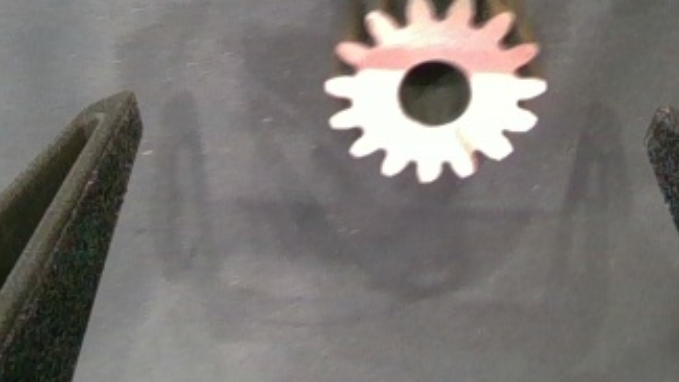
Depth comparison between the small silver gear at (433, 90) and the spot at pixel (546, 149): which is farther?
The spot at pixel (546, 149)
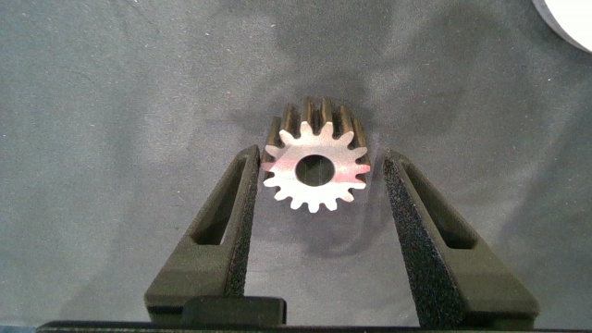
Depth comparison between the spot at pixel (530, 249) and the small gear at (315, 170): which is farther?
The spot at pixel (530, 249)
